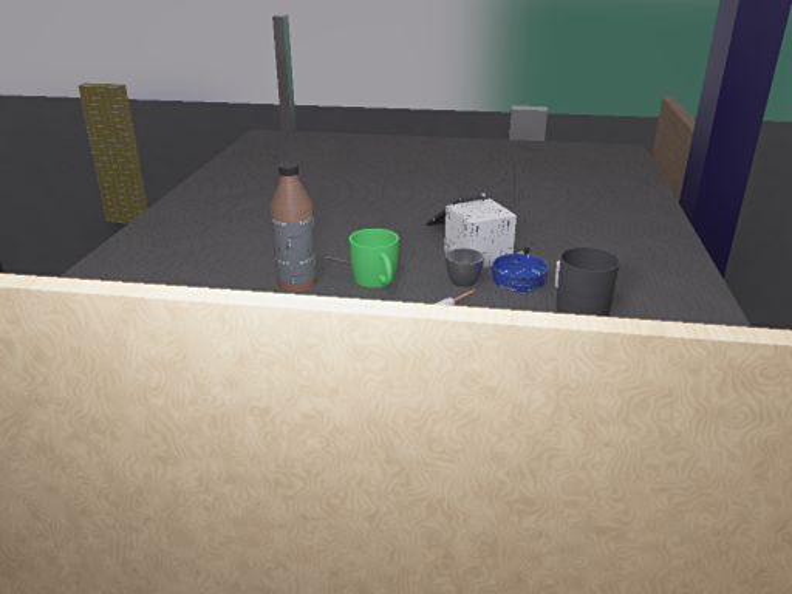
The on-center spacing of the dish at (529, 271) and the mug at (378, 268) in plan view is 24.2 centimeters.
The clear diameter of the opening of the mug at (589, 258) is 8.3 centimeters.
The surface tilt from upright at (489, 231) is 0°.
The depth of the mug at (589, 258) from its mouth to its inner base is 8.1 centimeters.
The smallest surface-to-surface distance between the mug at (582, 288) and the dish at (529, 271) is 4.2 centimeters.
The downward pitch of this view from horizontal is 28°.
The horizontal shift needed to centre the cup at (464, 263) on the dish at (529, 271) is 9.3 centimeters.
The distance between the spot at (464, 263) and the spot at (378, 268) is 14.0 centimeters.
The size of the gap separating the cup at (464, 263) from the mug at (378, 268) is 7.9 centimeters.
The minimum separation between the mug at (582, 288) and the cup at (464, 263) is 12.7 centimeters.
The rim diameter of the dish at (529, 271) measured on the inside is 8.8 centimeters.
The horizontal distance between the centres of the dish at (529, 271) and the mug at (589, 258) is 13.0 centimeters.
